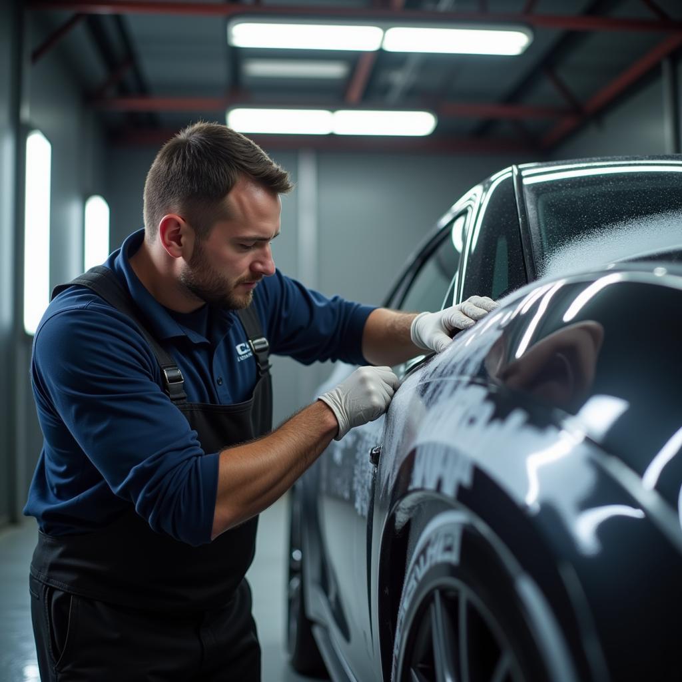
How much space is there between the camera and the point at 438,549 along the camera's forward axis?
0.92m

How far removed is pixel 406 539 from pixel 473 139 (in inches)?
356

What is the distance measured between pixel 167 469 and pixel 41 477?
490mm

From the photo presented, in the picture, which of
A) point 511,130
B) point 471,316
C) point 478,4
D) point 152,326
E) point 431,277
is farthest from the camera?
point 511,130

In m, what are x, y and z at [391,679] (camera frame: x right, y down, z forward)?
(0.07, 0.48, 1.11)

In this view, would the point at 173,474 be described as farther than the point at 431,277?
No

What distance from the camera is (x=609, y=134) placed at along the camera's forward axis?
8.29 metres

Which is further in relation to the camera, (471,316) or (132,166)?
(132,166)

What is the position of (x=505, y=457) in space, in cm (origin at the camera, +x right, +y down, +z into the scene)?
(17, 12, 79)

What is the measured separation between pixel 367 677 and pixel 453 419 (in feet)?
2.53

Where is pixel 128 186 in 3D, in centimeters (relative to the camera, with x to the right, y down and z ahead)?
(-248, -180, 915)

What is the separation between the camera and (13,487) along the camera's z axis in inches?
220

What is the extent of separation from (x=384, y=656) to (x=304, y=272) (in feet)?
27.0

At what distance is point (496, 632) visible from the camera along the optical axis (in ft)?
2.54

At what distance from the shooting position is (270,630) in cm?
318

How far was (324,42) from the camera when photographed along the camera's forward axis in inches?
219

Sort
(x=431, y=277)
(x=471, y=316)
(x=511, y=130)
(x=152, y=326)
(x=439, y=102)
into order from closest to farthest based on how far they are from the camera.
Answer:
(x=471, y=316), (x=152, y=326), (x=431, y=277), (x=439, y=102), (x=511, y=130)

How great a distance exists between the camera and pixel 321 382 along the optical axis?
9.18 metres

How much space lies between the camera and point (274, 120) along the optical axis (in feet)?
24.7

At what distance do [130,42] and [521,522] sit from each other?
760 cm

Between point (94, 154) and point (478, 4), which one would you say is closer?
point (478, 4)

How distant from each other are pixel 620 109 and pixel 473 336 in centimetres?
790

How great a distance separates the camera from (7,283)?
18.0 ft
